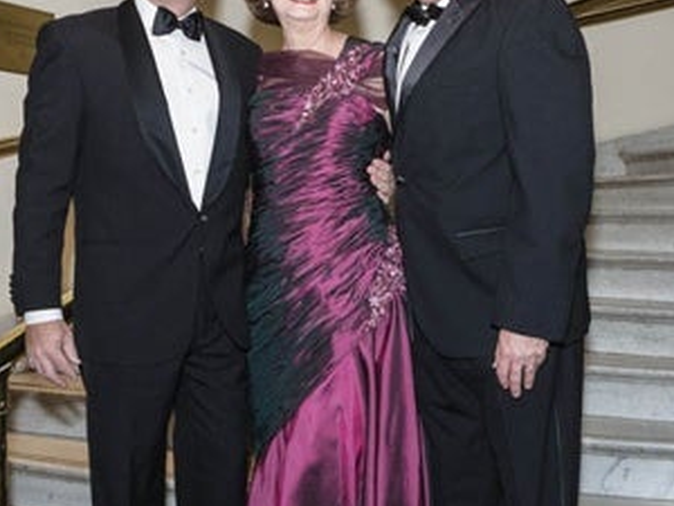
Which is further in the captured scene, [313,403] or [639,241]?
[639,241]

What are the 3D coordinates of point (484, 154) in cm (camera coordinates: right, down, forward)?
(25, -17, 212)

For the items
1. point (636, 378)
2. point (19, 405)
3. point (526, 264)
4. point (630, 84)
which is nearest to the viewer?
point (526, 264)

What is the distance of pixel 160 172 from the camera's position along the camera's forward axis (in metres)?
2.34

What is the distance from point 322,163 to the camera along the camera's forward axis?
7.65 feet

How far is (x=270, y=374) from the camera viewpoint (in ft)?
7.84

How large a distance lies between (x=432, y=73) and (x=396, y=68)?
0.47ft

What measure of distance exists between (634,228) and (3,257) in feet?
6.96

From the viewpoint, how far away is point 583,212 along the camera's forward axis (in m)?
2.05

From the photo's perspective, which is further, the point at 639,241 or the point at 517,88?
the point at 639,241

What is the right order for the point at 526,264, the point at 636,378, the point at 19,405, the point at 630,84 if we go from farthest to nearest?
the point at 630,84 > the point at 19,405 > the point at 636,378 > the point at 526,264

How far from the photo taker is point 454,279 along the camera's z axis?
2.16m

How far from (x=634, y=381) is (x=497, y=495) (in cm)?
124

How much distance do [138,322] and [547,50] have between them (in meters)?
0.90

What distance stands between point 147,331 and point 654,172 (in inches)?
129

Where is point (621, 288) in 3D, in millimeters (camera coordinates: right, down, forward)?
(928, 117, 3953)

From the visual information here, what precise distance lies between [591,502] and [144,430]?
1.22 m

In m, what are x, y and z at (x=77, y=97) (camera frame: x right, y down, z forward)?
(-0.47, -0.28, 2.33)

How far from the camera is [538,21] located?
208cm

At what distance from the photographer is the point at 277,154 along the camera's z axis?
235 cm

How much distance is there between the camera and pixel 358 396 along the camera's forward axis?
7.61ft

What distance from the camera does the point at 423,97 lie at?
2152 mm
